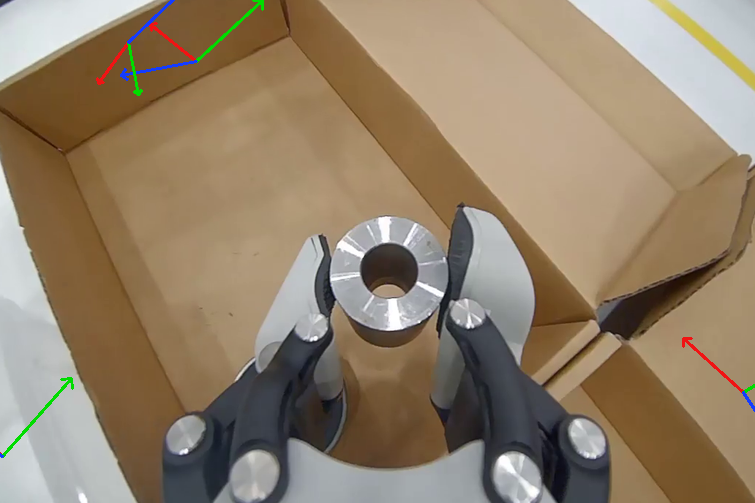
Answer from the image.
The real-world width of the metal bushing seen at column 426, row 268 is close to 0.04 m.
